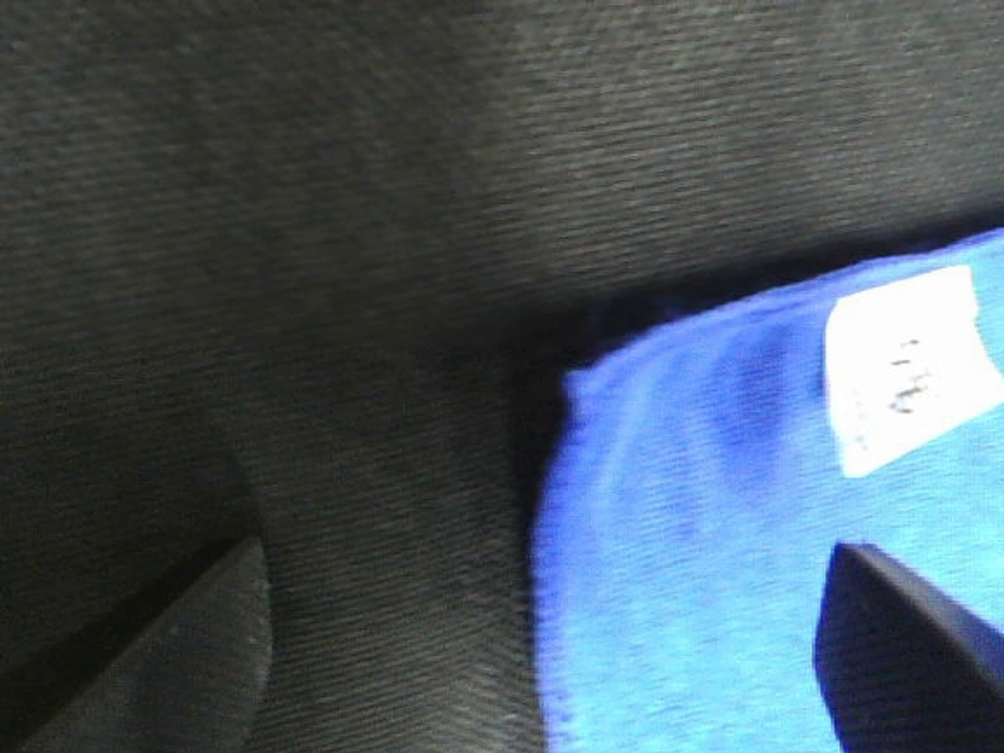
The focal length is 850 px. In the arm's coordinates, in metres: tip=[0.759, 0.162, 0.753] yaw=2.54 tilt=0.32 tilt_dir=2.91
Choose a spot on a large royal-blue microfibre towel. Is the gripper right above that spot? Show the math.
Large royal-blue microfibre towel: pixel (698, 497)
Spot straight below the gripper: (518, 553)
Error right in the picture ≈ 0.031 m
Error up in the picture ≈ 0.007 m
Picture right, in the arm's axes = (cos(yaw), sin(yaw)) = (cos(2.54), sin(2.54)) = (-0.824, 0.566)
Picture up, in the arm's axes = (-sin(yaw), cos(yaw)) = (-0.566, -0.824)
Move = error right × picture right + error up × picture up = 0.031 × (-0.824, 0.566) + 0.007 × (-0.566, -0.824) = (-0.030, 0.012) m
Goal = tip + move = (0.759, 0.162) + (-0.030, 0.012) = (0.729, 0.174) m
Distance to move = √((-0.030)² + 0.012²) = 0.032 m
Lined up (within 0.02 m)? 0.032 ≥ 0.02, so no
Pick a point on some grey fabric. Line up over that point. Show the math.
Grey fabric: pixel (324, 229)
Spot straight below the gripper: (518, 553)
Error right in the picture ≈ -0.027 m
Error up in the picture ≈ 0.050 m
Picture right, in the arm's axes = (cos(yaw), sin(yaw)) = (cos(2.54), sin(2.54)) = (-0.824, 0.566)
Picture up, in the arm's axes = (-sin(yaw), cos(yaw)) = (-0.566, -0.824)
Move = error right × picture right + error up × picture up = -0.027 × (-0.824, 0.566) + 0.050 × (-0.566, -0.824) = (-0.006, -0.056) m
Goal = tip + move = (0.759, 0.162) + (-0.006, -0.056) = (0.753, 0.106) m
Distance to move = √((-0.006)² + (-0.056)²) = 0.056 m
Lined up before moving (within 0.02 m)? 0.056 ≥ 0.02, so no
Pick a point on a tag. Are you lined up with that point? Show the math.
Tag: pixel (909, 373)
Spot straight below the gripper: (518, 553)
Error right in the picture ≈ 0.070 m
Error up in the picture ≈ 0.025 m
Picture right, in the arm's axes = (cos(yaw), sin(yaw)) = (cos(2.54), sin(2.54)) = (-0.824, 0.566)
Picture up, in the arm's axes = (-sin(yaw), cos(yaw)) = (-0.566, -0.824)
Move = error right × picture right + error up × picture up = 0.070 × (-0.824, 0.566) + 0.025 × (-0.566, -0.824) = (-0.072, 0.019) m
Goal = tip + move = (0.759, 0.162) + (-0.072, 0.019) = (0.687, 0.181) m
Distance to move = √((-0.072)² + 0.019²) = 0.074 m
Lined up (within 0.02 m)? 0.074 ≥ 0.02, so no
